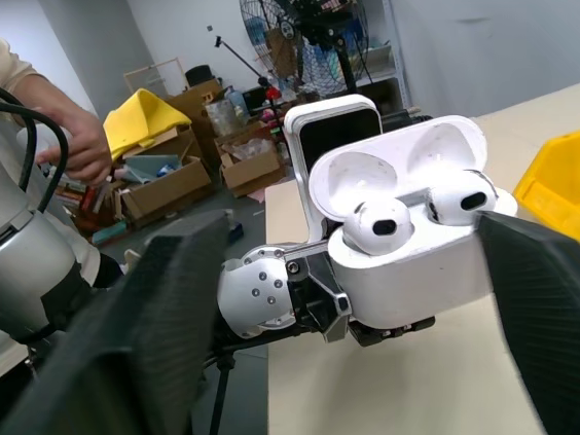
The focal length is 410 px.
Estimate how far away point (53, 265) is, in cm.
26.8
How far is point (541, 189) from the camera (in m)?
0.383
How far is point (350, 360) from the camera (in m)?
0.315
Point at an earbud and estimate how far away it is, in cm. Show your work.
Position in the image: (377, 228)
Opposite edges: (343, 236), (411, 219)
Size in pixels = √((411 - 343)² + (236 - 219)²) = 70 px
Real size ≈ 2.7 cm
Distance = focal length · real size / size in pixels = 410 · 2.7 / 70 = 15.8 cm
